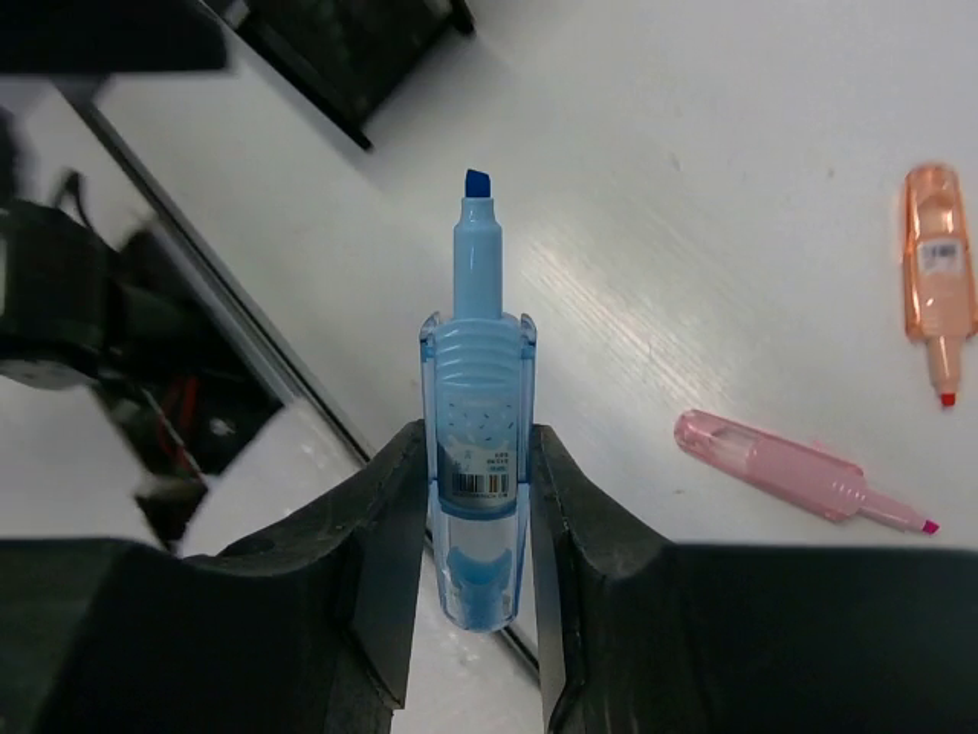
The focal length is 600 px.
Q: In this image, is the blue pen at column 480, row 352 narrower than 60 millimetres? Answer in JSON.
A: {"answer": true}
Q: which one is more distant the blue pen at column 480, row 352 or the orange pen at column 939, row 279
Answer in JSON.
A: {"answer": "orange pen"}
Q: In the real world, how long is the blue pen at column 480, row 352, in mm? Answer in JSON.
A: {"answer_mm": 116}
Q: What width must the gripper clear to close on the pink-capped tube, in mm? Answer in JSON.
A: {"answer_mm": 26}
